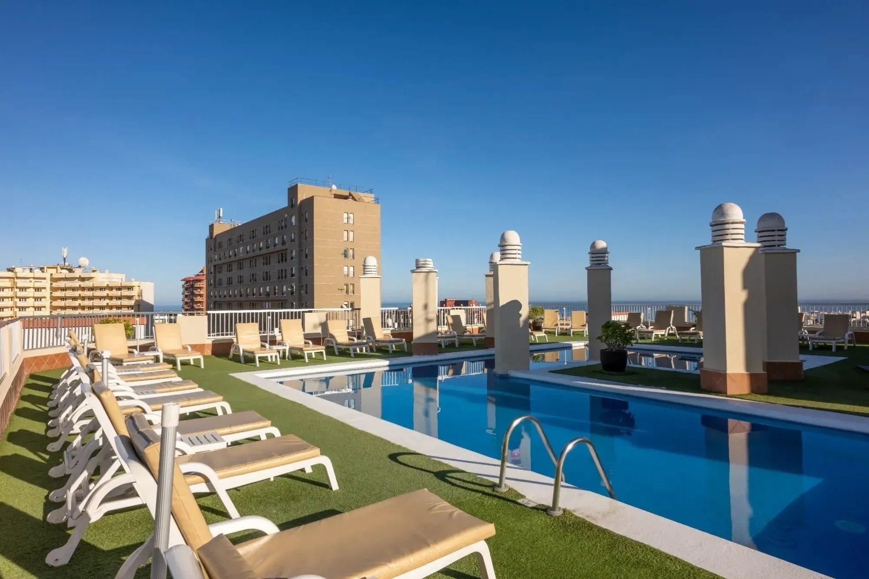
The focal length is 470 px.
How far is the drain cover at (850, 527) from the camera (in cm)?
377.1
